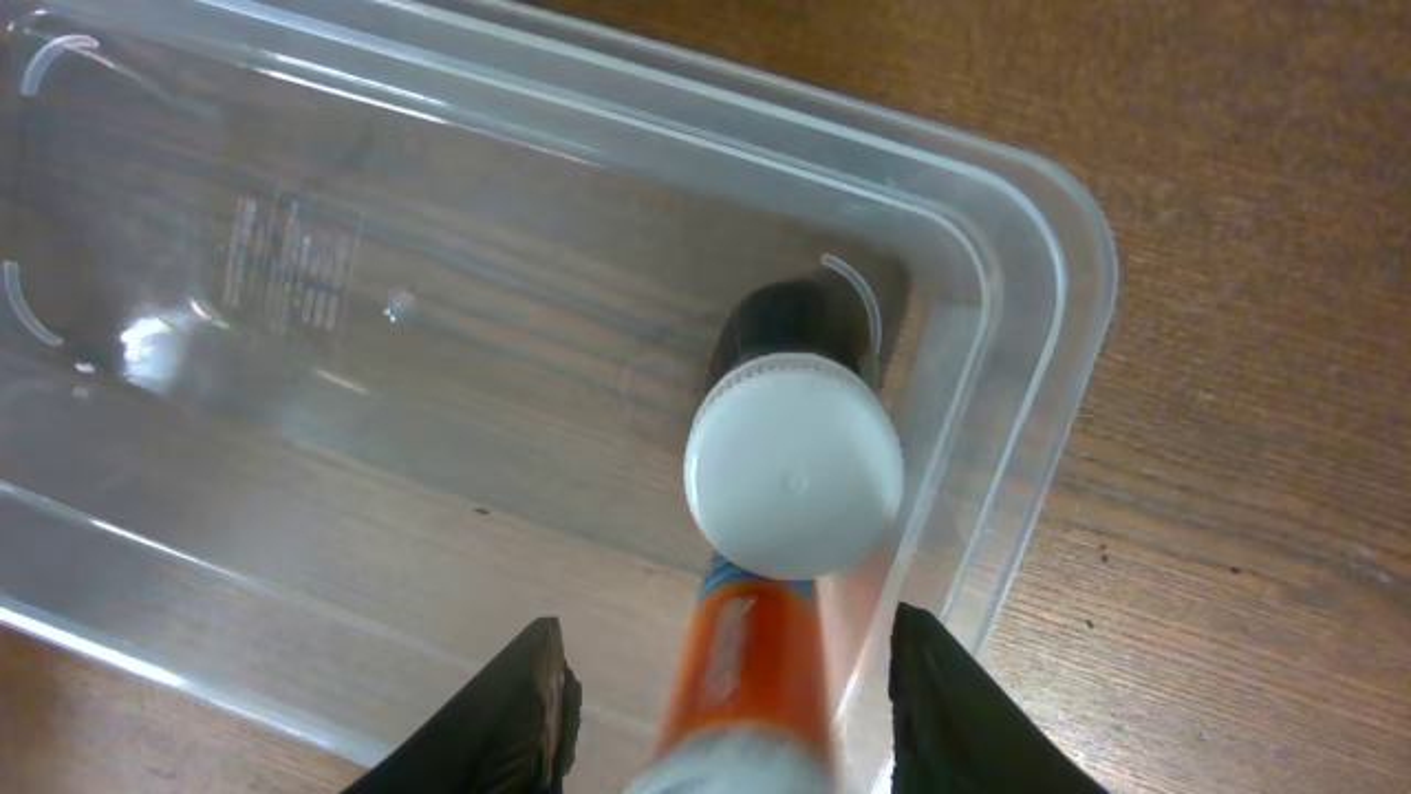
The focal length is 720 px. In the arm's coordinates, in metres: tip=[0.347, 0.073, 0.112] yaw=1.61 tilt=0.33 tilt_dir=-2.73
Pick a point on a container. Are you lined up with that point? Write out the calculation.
Container: pixel (400, 223)
Spot straight below the gripper: (697, 657)
Error right in the picture ≈ -0.109 m
Error up in the picture ≈ 0.072 m
Picture right, in the arm's axes = (cos(yaw), sin(yaw)) = (cos(1.61), sin(1.61)) = (-0.039, 0.999)
Picture up, in the arm's axes = (-sin(yaw), cos(yaw)) = (-0.999, -0.039)
Move = error right × picture right + error up × picture up = -0.109 × (-0.039, 0.999) + 0.072 × (-0.999, -0.039) = (-0.068, -0.112) m
New position = tip + move = (0.347, 0.073) + (-0.068, -0.112) = (0.279, -0.039) m
Length of the move = √((-0.068)² + (-0.112)²) = 0.131 m
Lined up (within 0.02 m)? 0.131 ≥ 0.02, so no
